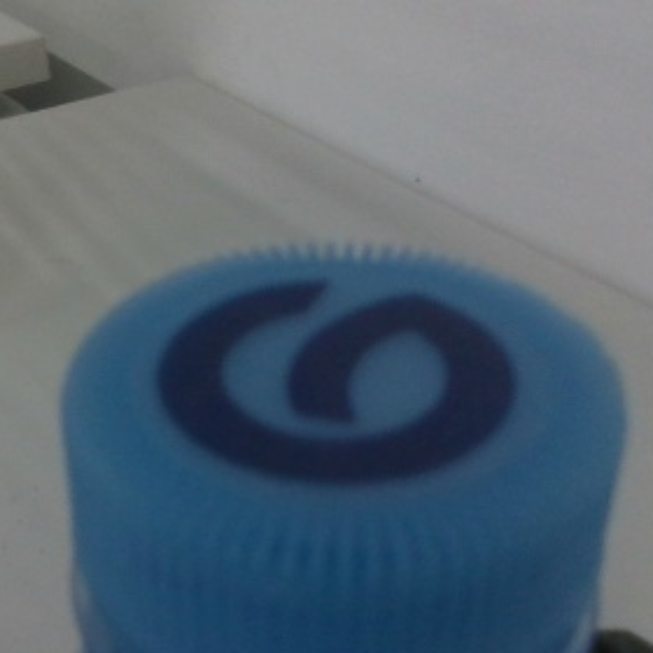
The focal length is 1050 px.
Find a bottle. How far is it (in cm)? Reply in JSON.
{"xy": [343, 416], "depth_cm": 32.0}
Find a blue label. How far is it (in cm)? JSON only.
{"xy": [378, 455], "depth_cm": 30.3}
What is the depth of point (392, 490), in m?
0.290
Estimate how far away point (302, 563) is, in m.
0.270
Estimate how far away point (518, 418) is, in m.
0.316
